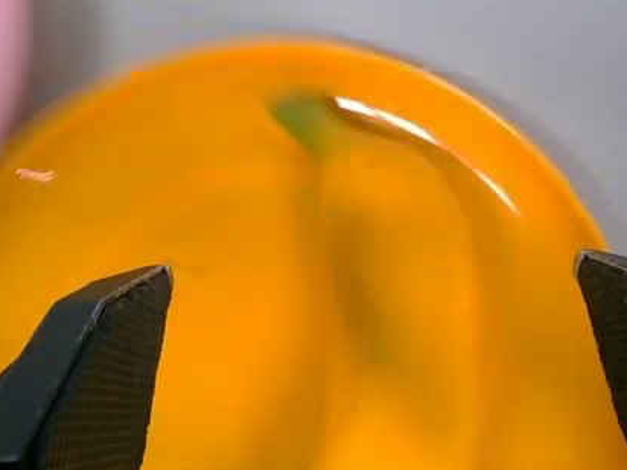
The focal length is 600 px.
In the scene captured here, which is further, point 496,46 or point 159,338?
point 496,46

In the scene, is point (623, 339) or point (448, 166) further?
point (448, 166)

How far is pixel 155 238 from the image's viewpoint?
18.3 cm

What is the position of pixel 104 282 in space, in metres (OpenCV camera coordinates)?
(-0.032, 0.007, 0.092)

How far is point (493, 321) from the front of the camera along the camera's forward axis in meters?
0.16

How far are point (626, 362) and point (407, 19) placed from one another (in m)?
0.14

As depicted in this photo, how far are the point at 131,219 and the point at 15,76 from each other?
2.67 inches

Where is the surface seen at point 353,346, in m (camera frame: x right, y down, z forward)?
(0.011, 0.031, 0.165)

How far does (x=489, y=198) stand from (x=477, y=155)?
0.01 meters

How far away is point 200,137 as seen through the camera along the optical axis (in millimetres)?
182

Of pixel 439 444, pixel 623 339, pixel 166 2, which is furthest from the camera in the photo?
pixel 166 2

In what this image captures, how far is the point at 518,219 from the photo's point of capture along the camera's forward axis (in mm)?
166

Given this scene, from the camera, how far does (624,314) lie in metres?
0.09

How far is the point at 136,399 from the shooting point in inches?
3.28

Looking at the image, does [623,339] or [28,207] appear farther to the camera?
[28,207]

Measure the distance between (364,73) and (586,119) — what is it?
67mm

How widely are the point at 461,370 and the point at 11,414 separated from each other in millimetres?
125

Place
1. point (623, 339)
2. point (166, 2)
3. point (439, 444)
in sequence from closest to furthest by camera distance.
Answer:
point (623, 339)
point (439, 444)
point (166, 2)

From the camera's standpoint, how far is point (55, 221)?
181mm

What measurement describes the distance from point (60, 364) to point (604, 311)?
3.07 inches

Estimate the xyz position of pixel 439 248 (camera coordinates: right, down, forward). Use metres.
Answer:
(0.035, 0.004, 0.168)

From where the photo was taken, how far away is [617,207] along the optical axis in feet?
0.55

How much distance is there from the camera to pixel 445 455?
157 millimetres
